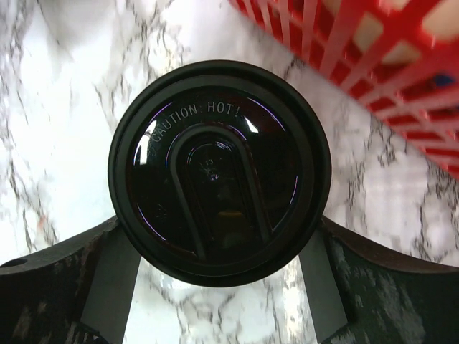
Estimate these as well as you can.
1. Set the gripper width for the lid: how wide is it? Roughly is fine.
0.08 m
